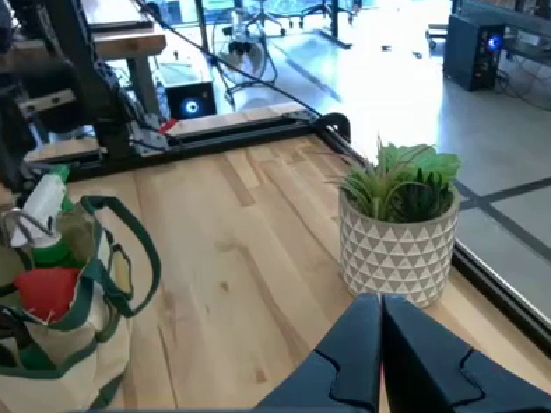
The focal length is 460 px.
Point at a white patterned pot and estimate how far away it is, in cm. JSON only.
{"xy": [395, 254], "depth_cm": 46.6}
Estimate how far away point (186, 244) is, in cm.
62.4
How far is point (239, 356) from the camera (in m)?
0.47
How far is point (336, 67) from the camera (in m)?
3.94
